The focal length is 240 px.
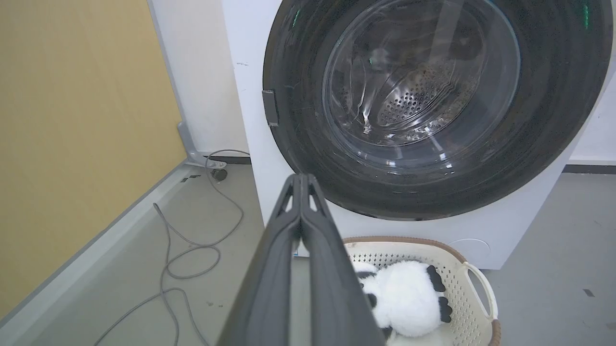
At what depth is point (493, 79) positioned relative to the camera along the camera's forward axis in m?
0.377

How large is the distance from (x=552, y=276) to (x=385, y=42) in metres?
0.741

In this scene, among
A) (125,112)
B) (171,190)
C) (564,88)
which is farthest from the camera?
(171,190)

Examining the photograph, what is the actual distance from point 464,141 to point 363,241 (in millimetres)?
298

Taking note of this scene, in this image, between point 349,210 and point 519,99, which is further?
point 349,210

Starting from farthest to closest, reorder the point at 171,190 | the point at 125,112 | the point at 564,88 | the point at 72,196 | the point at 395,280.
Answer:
the point at 171,190 > the point at 125,112 > the point at 72,196 > the point at 395,280 > the point at 564,88

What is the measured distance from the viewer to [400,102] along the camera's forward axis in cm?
44.7

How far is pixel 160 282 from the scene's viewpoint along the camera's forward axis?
656 mm

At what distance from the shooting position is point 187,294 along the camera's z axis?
2.033 ft

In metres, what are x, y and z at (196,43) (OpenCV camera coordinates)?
(-0.420, -0.468, 0.883)

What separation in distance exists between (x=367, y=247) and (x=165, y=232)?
0.697 m

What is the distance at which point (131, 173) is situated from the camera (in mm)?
821

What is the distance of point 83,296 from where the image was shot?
625 millimetres

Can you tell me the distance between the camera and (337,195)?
0.469m

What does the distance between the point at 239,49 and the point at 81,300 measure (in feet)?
2.616

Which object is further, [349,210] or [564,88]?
[349,210]

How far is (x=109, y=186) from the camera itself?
743mm

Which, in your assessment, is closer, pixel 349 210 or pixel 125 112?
pixel 349 210

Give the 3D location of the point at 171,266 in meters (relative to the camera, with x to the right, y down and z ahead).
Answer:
(-0.405, 0.303, 0.697)

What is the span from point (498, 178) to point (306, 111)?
1.161ft

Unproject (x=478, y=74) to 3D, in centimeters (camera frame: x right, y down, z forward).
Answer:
(29.8, -16.1, 39.9)

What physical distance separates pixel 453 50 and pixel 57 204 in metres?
0.976

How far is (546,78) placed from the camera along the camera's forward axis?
1.036ft
